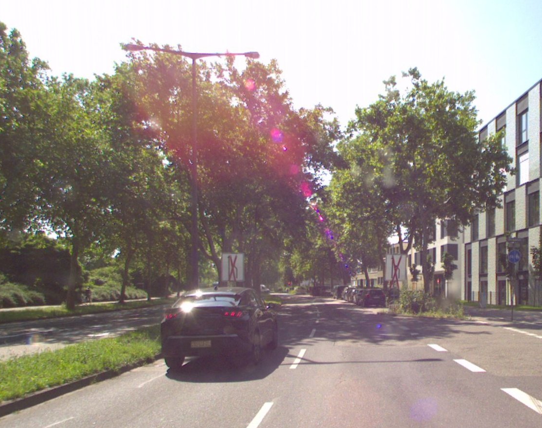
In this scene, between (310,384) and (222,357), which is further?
(222,357)

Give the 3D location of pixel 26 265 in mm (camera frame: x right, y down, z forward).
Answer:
(-23963, 5604, 52608)

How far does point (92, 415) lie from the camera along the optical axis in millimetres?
6165

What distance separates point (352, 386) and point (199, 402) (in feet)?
7.46

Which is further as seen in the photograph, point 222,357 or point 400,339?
point 400,339

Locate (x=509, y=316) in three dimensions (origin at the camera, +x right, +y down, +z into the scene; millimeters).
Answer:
(12008, 4956, 21491)

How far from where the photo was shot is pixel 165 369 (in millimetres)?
9058

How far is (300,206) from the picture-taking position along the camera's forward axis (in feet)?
112

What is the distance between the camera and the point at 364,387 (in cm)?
686

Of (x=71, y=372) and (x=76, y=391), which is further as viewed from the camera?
(x=71, y=372)

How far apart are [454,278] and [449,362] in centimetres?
5119

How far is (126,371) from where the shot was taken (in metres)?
9.85

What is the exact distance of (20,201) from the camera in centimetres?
3234

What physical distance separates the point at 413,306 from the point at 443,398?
19179 millimetres

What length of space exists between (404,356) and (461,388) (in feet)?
12.4

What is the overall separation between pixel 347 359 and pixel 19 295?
42.6 m

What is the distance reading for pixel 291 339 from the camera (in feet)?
47.2

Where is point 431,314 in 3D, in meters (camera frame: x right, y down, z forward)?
(8.23, 5.03, 22.57)

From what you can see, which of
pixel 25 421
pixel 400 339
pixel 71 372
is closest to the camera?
pixel 25 421

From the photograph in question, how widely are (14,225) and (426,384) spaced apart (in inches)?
1340

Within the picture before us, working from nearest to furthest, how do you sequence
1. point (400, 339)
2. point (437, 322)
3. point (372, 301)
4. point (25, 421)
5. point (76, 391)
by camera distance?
point (25, 421)
point (76, 391)
point (400, 339)
point (437, 322)
point (372, 301)

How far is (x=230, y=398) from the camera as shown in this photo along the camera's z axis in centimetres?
674

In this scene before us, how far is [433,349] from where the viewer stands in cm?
1101
